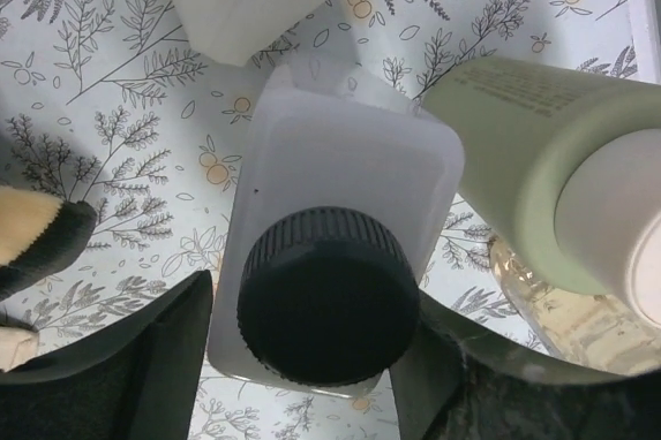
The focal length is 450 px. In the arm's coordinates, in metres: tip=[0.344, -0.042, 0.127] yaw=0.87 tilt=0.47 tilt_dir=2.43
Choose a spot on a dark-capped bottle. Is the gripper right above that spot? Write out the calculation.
Dark-capped bottle: pixel (333, 164)
Where the gripper would land: (295, 172)
Error right in the image ≈ 0.009 m
Error up in the image ≈ 0.050 m
Image right, in the arm's axes = (cos(yaw), sin(yaw)) = (cos(0.87), sin(0.87)) = (0.645, 0.764)
Image up, in the arm's axes = (-sin(yaw), cos(yaw)) = (-0.764, 0.645)
Move = error right · image right + error up · image up = 0.009 · (0.645, 0.764) + 0.050 · (-0.764, 0.645) = (-0.032, 0.039) m
Target = tip + move = (0.344, -0.042) + (-0.032, 0.039) = (0.312, -0.003) m
Length of the move = √((-0.032)² + 0.039²) = 0.050 m
Lined up (within 0.02 m)? 0.050 ≥ 0.02, so no
